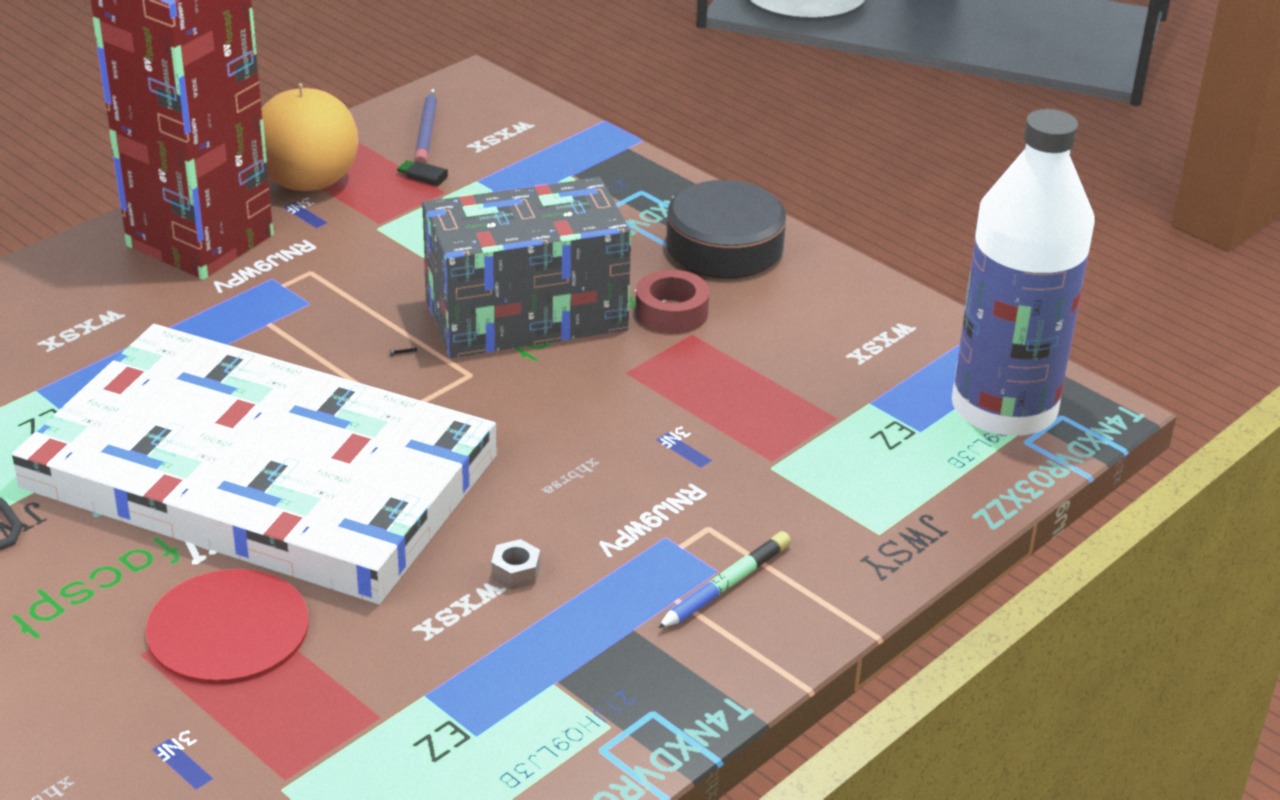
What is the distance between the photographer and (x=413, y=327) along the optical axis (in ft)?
4.588

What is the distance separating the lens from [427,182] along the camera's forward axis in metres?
1.544

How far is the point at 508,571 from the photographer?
3.883 ft

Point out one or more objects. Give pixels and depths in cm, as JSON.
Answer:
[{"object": "nut", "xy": [515, 556], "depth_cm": 120.6}, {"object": "plug", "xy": [423, 172], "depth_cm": 154.5}]

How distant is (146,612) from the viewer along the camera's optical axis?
3.832ft

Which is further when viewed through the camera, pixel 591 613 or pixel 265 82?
pixel 265 82

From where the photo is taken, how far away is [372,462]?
4.061 feet

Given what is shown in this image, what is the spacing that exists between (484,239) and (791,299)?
0.232 meters

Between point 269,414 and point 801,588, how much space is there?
0.347 m

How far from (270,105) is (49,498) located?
38.7 centimetres

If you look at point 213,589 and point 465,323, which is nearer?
point 213,589

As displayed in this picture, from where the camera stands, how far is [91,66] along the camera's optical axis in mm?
3153

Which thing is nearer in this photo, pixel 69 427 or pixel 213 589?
pixel 213 589

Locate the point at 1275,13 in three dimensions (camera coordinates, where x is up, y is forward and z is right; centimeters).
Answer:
(49.0, 260.7, 80.5)

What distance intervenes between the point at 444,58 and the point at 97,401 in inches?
78.69

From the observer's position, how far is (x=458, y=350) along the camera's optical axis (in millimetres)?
1368

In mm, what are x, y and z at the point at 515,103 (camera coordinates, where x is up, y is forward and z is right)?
(238, 1650, -100)

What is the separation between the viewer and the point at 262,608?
1167 millimetres
